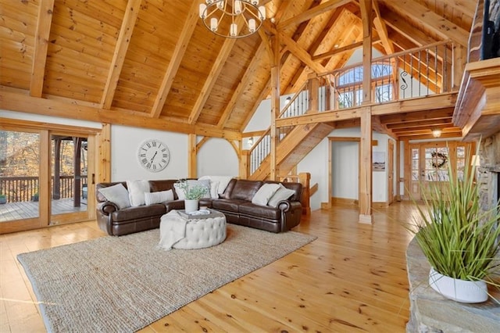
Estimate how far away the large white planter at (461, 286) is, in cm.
129.0
